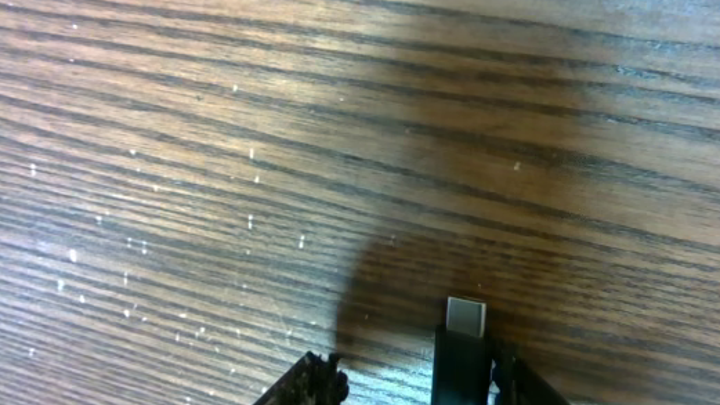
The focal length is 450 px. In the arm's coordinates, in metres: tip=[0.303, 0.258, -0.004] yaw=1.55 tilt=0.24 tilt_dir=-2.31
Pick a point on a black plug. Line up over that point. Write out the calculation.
Black plug: at (460, 366)
Spot straight below the gripper: (420, 383)
Gap right in the image ≈ 0.008 m
Gap up in the image ≈ 0.006 m
Image right, in the arm's axes = (cos(yaw), sin(yaw)) = (cos(1.55), sin(1.55)) = (0.021, 1.000)
Image up, in the arm's axes = (-sin(yaw), cos(yaw)) = (-1.000, 0.021)
Move = gap right × image right + gap up × image up = 0.008 × (0.021, 1.000) + 0.006 × (-1.000, 0.021) = (-0.006, 0.008) m
Goal = tip + move = (0.303, 0.258) + (-0.006, 0.008) = (0.297, 0.266) m
Distance to move = √((-0.006)² + 0.008²) = 0.010 m
Lined up already (within 0.02 m)? 0.010 < 0.02, so yes
